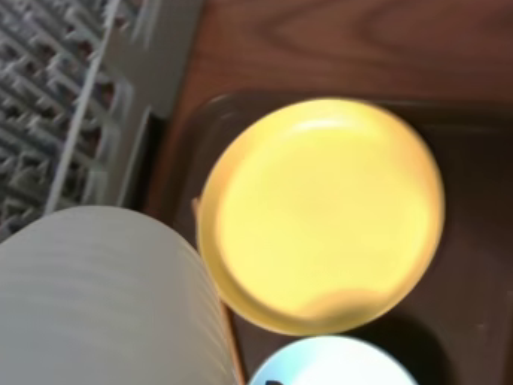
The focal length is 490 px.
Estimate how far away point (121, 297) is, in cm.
8.6
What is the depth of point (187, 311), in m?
0.096
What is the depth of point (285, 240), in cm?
38.4
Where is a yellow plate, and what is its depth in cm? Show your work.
Location: (322, 211)
Opposite edges: (270, 114), (372, 318)
Span in the image = √((372 - 270)² + (318 - 114)²) = 228 px
Physical span ≈ 18.3 cm
Depth = focal length · physical span / span in the image = 490 · 18.3 / 228 = 39.3 cm
